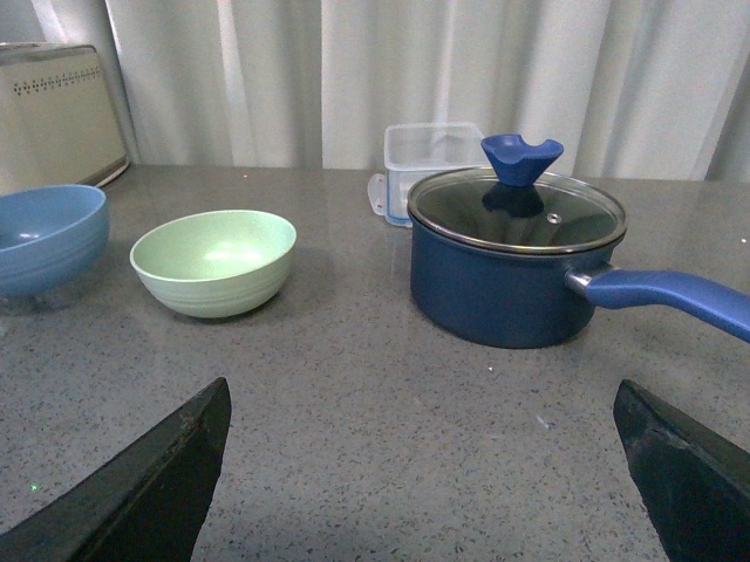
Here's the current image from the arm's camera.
Do you know how far the fingertips are from the green bowl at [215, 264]? I need it in centimeters. No need to be exact. Say it as you would aloud. thirty-seven centimetres
